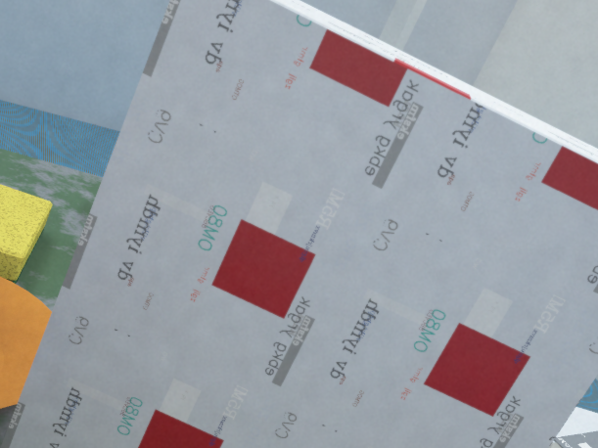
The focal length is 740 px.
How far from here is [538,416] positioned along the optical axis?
1.015 ft

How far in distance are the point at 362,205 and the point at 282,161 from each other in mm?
36

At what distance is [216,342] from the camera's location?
1.052 ft

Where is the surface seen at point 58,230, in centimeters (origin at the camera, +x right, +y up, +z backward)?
(-21.3, -0.6, -67.5)

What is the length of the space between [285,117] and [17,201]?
408 millimetres

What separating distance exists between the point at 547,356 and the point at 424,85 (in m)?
0.12

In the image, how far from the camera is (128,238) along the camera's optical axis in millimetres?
312

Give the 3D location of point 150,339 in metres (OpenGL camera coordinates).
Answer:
(-0.064, -0.050, -0.325)

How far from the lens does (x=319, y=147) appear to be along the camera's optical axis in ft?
0.95

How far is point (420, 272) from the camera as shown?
29.8 cm

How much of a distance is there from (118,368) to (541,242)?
0.19 meters

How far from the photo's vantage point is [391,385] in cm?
31.5

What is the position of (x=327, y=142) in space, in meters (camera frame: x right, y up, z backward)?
(0.011, 0.032, -0.288)

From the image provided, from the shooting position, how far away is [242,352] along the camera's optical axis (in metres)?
0.32

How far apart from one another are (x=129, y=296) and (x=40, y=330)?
0.710 feet

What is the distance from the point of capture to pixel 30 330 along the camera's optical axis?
50.8 cm

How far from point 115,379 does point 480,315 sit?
0.16 metres

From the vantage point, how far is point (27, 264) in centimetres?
60.5
